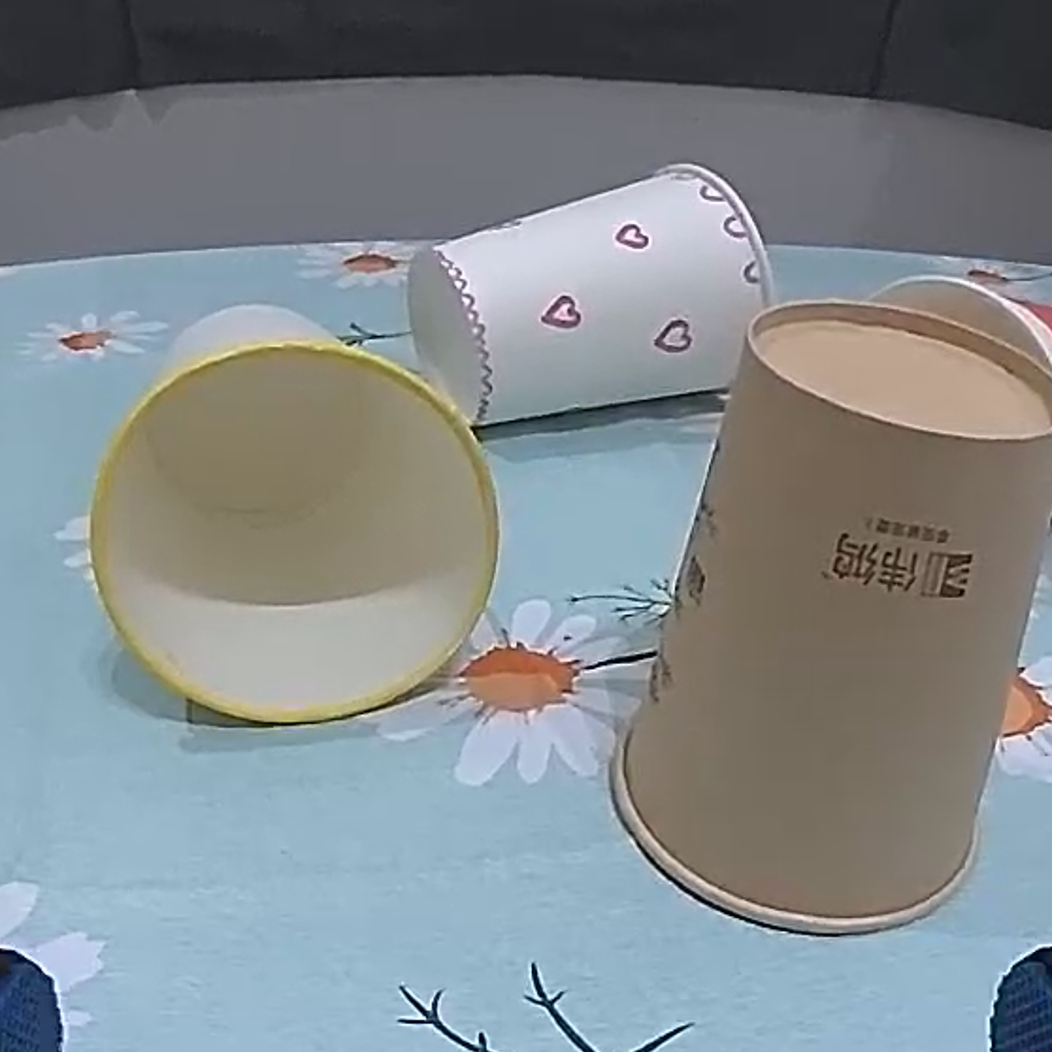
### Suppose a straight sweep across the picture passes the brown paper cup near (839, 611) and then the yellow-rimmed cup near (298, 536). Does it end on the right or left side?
Left

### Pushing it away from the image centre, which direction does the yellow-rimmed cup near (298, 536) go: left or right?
Left

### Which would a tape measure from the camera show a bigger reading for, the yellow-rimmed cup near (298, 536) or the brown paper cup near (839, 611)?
The yellow-rimmed cup

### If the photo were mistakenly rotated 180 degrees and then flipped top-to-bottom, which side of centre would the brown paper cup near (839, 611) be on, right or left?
Left

